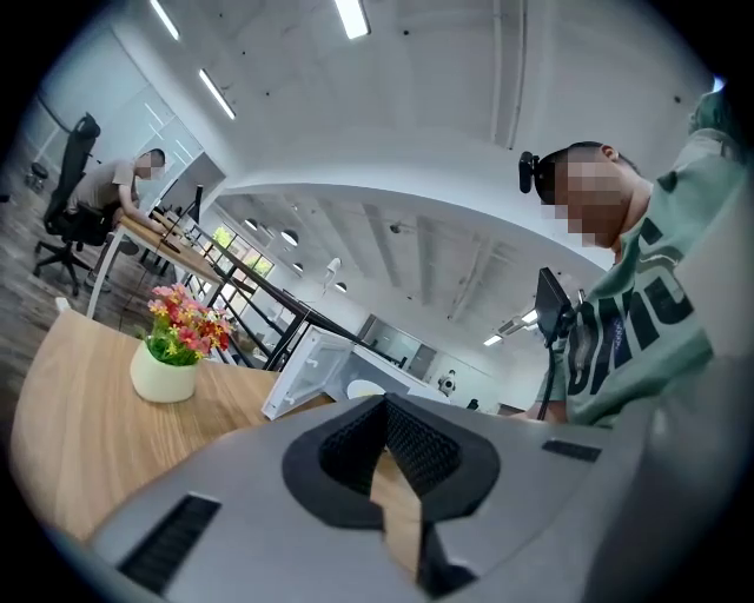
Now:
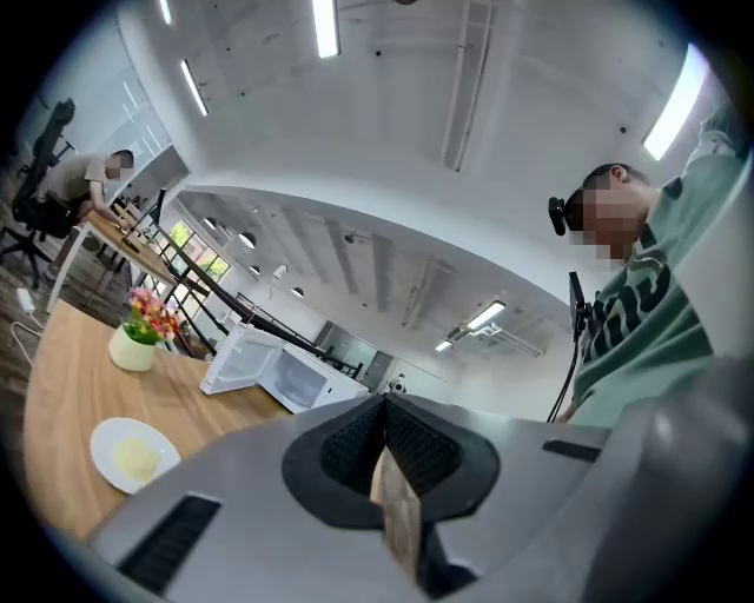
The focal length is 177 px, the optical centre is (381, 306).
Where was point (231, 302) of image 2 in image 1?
[284, 299]
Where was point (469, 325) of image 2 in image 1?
[524, 319]
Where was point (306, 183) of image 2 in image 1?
[350, 172]
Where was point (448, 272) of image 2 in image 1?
[502, 260]
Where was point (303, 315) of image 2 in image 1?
[346, 309]
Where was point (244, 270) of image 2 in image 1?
[288, 268]
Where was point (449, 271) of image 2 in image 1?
[503, 258]
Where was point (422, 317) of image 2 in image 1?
[470, 309]
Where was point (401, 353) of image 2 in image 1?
[446, 348]
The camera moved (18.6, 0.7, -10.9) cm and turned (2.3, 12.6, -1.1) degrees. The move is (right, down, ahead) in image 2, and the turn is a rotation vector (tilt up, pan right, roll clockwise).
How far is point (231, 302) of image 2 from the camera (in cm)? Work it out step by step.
Match in image 1: (284, 299)
Lens distortion: too large to triangulate
Estimated depth ≈ 112.8 cm
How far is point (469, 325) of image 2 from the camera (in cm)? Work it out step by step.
Match in image 1: (524, 319)
Lens distortion: too large to triangulate
Estimated depth ≈ 342.4 cm
